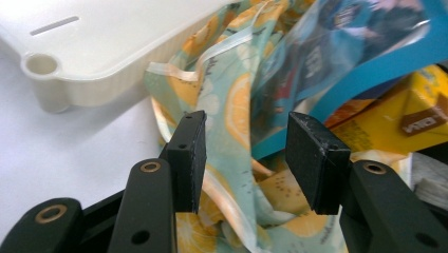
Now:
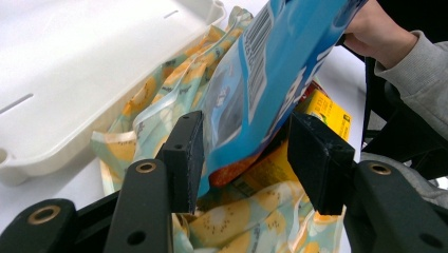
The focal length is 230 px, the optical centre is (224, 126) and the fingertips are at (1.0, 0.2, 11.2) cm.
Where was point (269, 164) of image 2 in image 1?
[352, 128]
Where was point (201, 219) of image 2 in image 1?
[273, 179]
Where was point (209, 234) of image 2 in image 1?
[282, 197]
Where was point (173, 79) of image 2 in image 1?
[240, 22]
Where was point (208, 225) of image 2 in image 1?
[282, 186]
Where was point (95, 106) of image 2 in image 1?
[144, 44]
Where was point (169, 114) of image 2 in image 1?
[247, 51]
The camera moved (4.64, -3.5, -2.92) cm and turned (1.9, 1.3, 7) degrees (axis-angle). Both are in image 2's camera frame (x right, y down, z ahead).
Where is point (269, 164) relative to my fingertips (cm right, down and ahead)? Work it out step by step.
In image 1: (352, 128)
Lens distortion: small
Corrected for the turn = (352, 128) rotated by (-1.9, -1.3, -7) degrees = (345, 120)
Parallax in x = 345 - 269 = 76 px
Pixels from centre = 345 - 224 = 121 px
Depth = (focal length · move right - pixels from centre · move ahead) / parallax = (230 · 4.64 - 121 · (-2.92)) / 76 = (1067.2 - (-353.32)) / 76 = 1420.52 / 76 = 18.7 cm
Right of the camera = (x - centre x) · depth / focal length = (269 - 224) · 18.7 / 230 = 3.7 cm
Down from the camera = (y - centre y) · depth / focal length = (164 - 126) · 18.7 / 230 = 3.1 cm
Offset = (right, down, depth) - fingertips = (3.7, 3.1, 18.7) - (1.0, 0.2, 11.2) = (2.7, 2.9, 7.5) cm
Between the fingers? no
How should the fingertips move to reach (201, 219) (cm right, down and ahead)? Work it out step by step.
In image 1: (273, 179)
Lens distortion: small
Corrected for the turn = (273, 179) rotated by (-1.9, -1.3, -7) degrees = (275, 181)
Parallax in x = 275 - 201 = 74 px
Pixels from centre = 275 - 224 = 51 px
Depth = (focal length · move right - pixels from centre · move ahead) / parallax = (230 · 4.64 - 51 · (-2.92)) / 74 = (1067.2 - (-148.92)) / 74 = 1216.12 / 74 = 16.4 cm
Right of the camera = (x - centre x) · depth / focal length = (201 - 224) · 16.4 / 230 = -1.6 cm
Down from the camera = (y - centre y) · depth / focal length = (219 - 126) · 16.4 / 230 = 6.6 cm
Offset = (right, down, depth) - fingertips = (-1.6, 6.6, 16.4) - (1.0, 0.2, 11.2) = (-2.6, 6.4, 5.2) cm
Between the fingers? no
